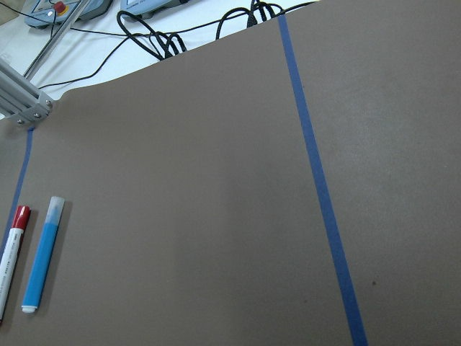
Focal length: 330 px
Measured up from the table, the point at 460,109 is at 0 mm.
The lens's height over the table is 289 mm.
